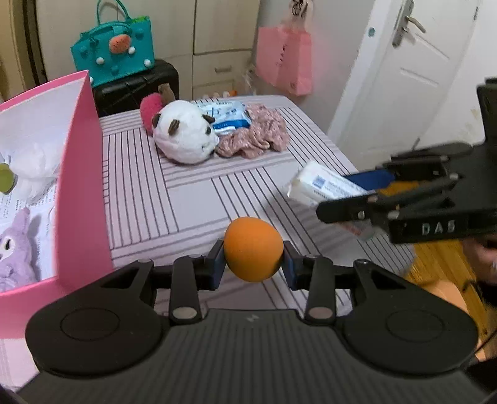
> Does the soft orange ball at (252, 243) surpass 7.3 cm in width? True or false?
false
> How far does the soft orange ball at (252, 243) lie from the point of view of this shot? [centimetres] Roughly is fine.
14 cm
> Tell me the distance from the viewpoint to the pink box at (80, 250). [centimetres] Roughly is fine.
12 cm
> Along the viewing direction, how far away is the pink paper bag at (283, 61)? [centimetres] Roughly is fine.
85 cm
